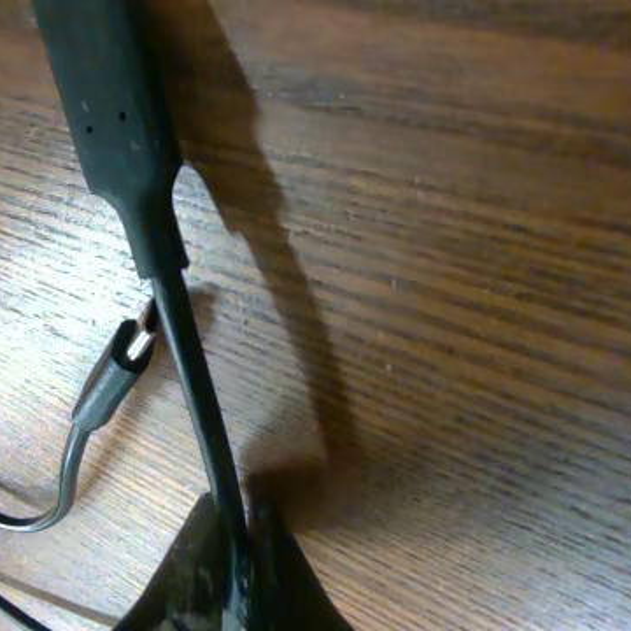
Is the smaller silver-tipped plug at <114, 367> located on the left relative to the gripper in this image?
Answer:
Yep.
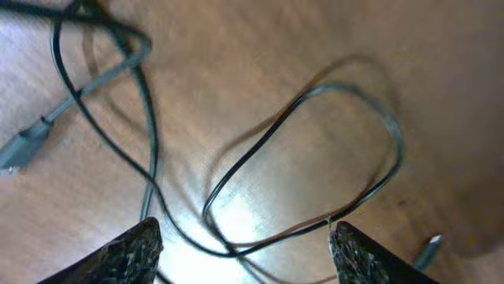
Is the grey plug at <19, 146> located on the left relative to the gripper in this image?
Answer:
Yep.
